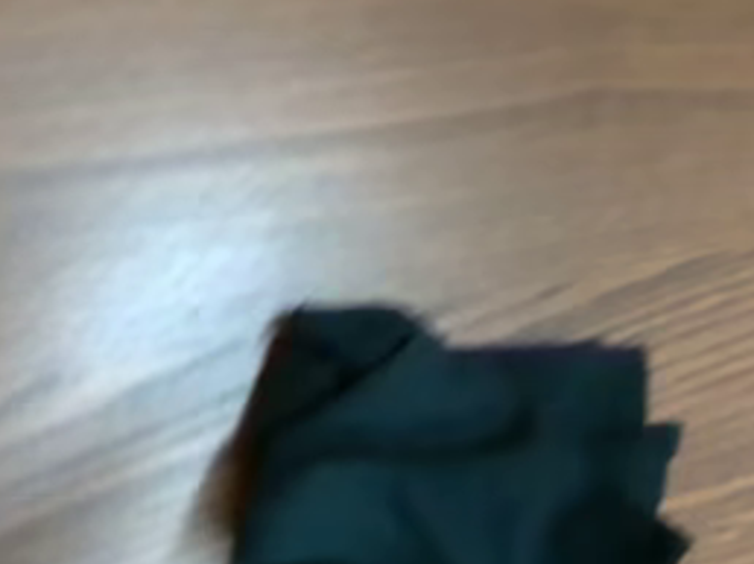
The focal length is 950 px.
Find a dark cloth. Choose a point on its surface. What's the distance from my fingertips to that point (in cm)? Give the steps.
Where the fingertips would meet: pixel (379, 520), depth ≈ 9.5 cm
Dark cloth: pixel (460, 550), depth ≈ 42.2 cm
Ahead = object depth - fingertip depth = 42.2 - 9.5 = 32.7 cm
Right of the fingertips ≈ 3.3 cm
Down from the fingertips ≈ 12.9 cm
Total distance = √(ahead² + right² + down²) = √(32.7² + 3.3² + 12.9²) = 35.3 cm
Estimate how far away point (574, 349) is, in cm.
49.0
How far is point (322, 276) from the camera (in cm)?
45.3
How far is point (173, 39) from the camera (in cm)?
45.2
